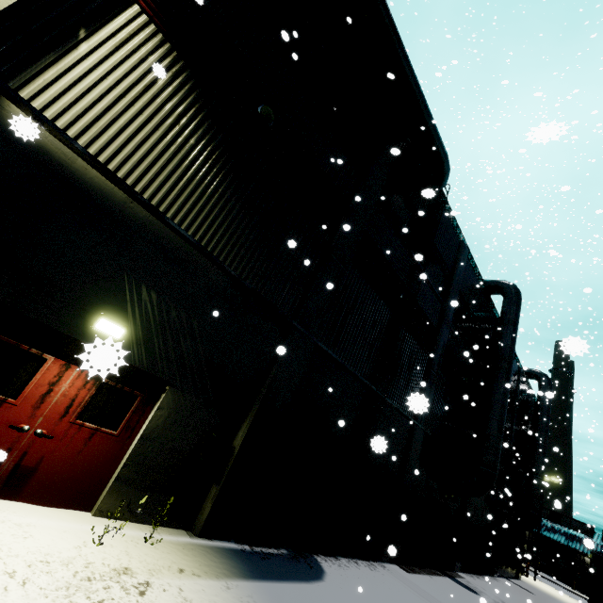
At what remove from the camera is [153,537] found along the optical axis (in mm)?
5043

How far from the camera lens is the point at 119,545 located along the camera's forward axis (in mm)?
4613

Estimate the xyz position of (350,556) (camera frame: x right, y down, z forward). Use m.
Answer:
(1.53, 8.01, 9.48)

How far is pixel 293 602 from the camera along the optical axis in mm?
5332

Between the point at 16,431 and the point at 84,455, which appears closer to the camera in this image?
the point at 16,431

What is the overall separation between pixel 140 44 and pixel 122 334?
17.4ft

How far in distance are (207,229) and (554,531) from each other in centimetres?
8076

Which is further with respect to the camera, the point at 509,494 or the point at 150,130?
the point at 509,494

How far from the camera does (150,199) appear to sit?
5.64 meters

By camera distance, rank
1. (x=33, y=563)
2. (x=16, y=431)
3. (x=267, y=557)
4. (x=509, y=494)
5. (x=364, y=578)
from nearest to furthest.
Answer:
(x=33, y=563) < (x=16, y=431) < (x=267, y=557) < (x=364, y=578) < (x=509, y=494)

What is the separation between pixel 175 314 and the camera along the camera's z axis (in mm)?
5949

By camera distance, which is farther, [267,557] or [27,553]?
[267,557]

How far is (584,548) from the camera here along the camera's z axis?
5059 centimetres

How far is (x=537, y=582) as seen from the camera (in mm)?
29016

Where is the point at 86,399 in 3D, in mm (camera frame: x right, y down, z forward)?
(-3593, 1643, 5031)

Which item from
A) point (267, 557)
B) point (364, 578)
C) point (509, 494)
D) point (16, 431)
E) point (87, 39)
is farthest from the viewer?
point (509, 494)

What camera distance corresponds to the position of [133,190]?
5.21 m

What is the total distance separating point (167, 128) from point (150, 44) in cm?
148

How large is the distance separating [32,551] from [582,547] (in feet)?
260

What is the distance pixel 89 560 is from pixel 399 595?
323 inches

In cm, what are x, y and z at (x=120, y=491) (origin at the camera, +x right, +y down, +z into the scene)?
(-318, 333, 528)

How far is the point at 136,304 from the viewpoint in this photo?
17.9 ft

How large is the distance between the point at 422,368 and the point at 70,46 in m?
14.2
